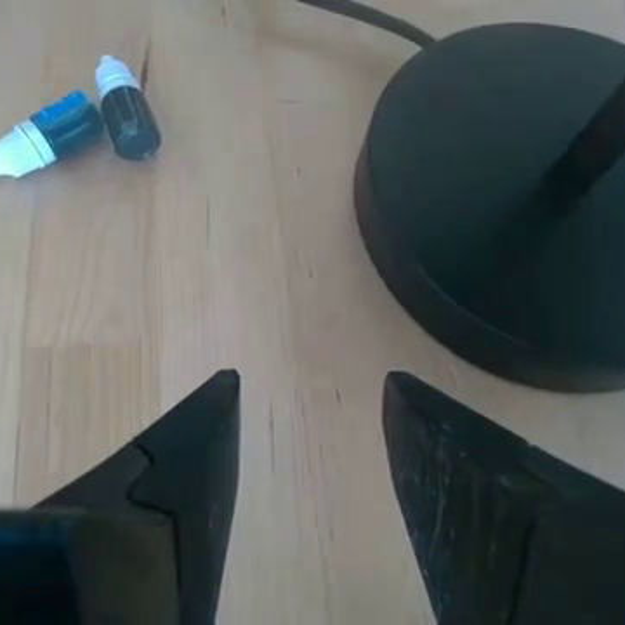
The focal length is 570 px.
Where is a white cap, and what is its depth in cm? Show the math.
Position in the image: (21, 150)
Edges: (2, 137), (26, 173)
Span in pixels = √((26 − 2)² + (173 − 137)²) = 43 px
Actual span ≈ 1.5 cm
Depth = focal length × actual span ÷ span in pixels = 570 × 1.5 ÷ 43 = 19.9 cm
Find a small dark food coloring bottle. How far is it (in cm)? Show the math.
Position in the image: (125, 110)
Edges: (103, 115), (145, 99)
Span in pixels = √((145 − 103)² + (115 − 99)²) = 45 px
Actual span ≈ 1.7 cm
Depth = focal length × actual span ÷ span in pixels = 570 × 1.7 ÷ 45 = 21.5 cm
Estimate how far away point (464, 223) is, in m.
0.193
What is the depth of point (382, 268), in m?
0.207
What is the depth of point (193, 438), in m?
0.076
